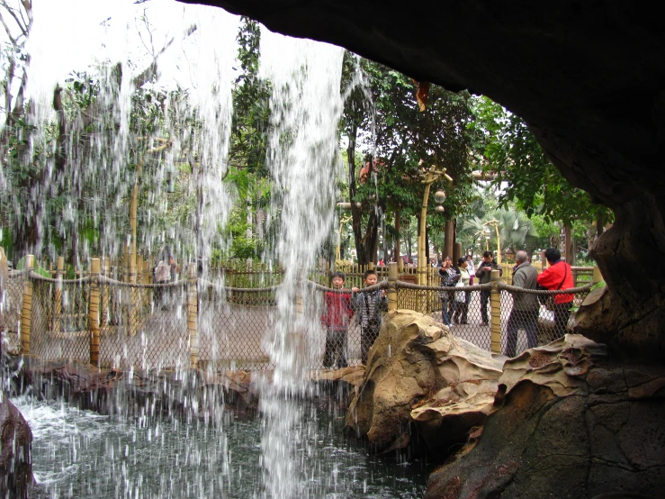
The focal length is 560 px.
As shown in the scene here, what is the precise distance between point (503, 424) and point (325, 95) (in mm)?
10037

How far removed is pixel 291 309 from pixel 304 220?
7.18 metres

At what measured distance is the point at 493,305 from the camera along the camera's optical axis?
6.31 meters

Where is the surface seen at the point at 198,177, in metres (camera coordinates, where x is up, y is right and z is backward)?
(1.88, -3.52, -14.68)

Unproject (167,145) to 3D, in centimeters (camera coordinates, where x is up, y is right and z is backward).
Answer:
(249, -395, -1343)

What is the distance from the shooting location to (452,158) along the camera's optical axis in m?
15.1

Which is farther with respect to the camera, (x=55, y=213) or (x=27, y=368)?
(x=55, y=213)

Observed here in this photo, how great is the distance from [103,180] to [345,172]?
805 centimetres

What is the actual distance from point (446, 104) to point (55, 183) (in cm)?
944

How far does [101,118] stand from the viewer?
11.1 meters

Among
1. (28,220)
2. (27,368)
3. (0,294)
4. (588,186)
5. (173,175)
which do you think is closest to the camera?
(588,186)

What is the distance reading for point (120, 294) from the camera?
9.67 m

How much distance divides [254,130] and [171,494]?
10.2 meters

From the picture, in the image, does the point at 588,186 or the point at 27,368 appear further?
the point at 27,368

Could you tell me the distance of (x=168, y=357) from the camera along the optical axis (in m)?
8.07

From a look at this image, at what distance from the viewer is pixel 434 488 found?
399 cm

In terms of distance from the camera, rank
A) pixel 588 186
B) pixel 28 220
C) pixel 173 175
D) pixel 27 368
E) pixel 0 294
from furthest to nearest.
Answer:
1. pixel 173 175
2. pixel 28 220
3. pixel 27 368
4. pixel 0 294
5. pixel 588 186

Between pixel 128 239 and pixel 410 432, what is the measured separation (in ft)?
32.9

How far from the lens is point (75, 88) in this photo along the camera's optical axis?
11289 millimetres

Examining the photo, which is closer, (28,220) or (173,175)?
(28,220)

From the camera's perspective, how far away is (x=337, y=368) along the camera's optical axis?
23.9ft

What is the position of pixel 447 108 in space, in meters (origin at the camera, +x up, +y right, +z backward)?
(3.67, 3.00, -14.58)

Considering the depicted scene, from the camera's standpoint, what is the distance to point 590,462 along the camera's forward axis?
3199 millimetres
